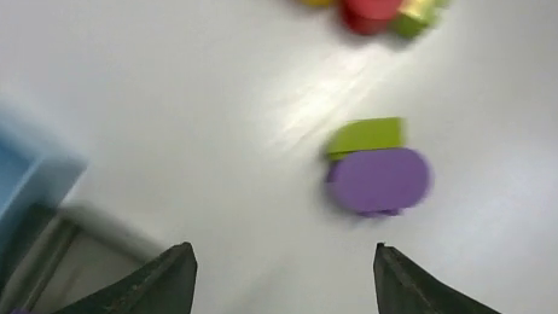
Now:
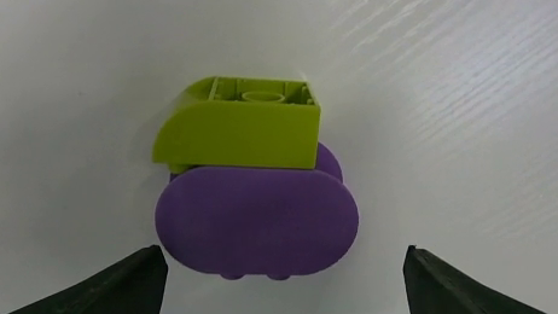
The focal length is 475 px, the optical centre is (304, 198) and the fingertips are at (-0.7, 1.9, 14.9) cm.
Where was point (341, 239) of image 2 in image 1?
[420, 185]
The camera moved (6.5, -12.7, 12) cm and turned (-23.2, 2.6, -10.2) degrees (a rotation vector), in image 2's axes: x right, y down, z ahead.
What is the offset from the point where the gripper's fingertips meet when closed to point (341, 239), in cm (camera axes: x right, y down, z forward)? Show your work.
Same point in image 1: (420, 185)
Lens distortion: small
Corrected for the turn = (420, 185) rotated by (23.2, -2.6, 10.2) degrees = (425, 3)
Shift in y = 3 − 239 = -236 px
Pixels from centre = 3 − 198 = -195 px
Depth = (focal length × move down − pixels from centre × move ahead) / shift = (475 × (-12.7) − (-195) × 12) / (-236) = (-6032.5 − (-2340)) / (-236) = -3692.5 / (-236) = 15.6 cm
Right of the camera = (x − centre x) × depth / focal length = (341 − 304) × 15.6 / 475 = 1.2 cm
Down from the camera = (y − centre y) × depth / focal length = (239 − 198) × 15.6 / 475 = 1.3 cm
From the fingertips = (right, down, depth) − fingertips = (1.2, 1.3, 15.6) − (-0.7, 1.9, 14.9) = (1.9, -0.6, 0.7) cm
Is that point where the fingertips would close? maybe
